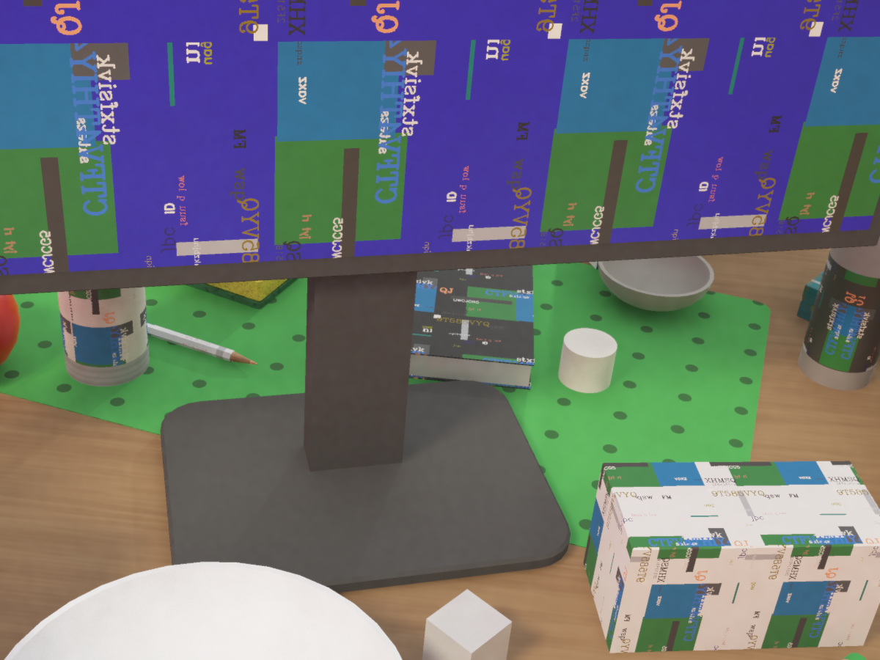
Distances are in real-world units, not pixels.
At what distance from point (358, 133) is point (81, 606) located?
0.26m

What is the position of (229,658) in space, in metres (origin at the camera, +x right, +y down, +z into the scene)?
(-0.100, 0.156, 0.573)

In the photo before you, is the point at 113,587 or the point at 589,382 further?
the point at 589,382

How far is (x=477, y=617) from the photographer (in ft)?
1.93

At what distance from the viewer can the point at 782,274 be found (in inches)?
38.16

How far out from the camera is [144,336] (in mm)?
775

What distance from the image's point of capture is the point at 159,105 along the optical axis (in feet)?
1.80

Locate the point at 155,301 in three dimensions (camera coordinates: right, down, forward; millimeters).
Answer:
(-204, -21, 861)

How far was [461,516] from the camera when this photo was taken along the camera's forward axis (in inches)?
26.71

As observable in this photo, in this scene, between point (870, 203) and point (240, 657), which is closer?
point (240, 657)

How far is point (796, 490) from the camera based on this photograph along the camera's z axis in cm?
62.3

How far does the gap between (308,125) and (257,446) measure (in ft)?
0.74

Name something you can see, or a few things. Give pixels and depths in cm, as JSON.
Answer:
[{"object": "box", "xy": [733, 555], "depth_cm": 58.6}, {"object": "bowl", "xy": [658, 281], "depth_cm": 93.5}]

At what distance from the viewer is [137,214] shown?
57.5cm

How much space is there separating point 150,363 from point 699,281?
41.2 cm

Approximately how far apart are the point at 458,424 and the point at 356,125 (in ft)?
0.78

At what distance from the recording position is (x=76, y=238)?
57.5cm

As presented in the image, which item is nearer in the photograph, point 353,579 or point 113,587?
point 113,587
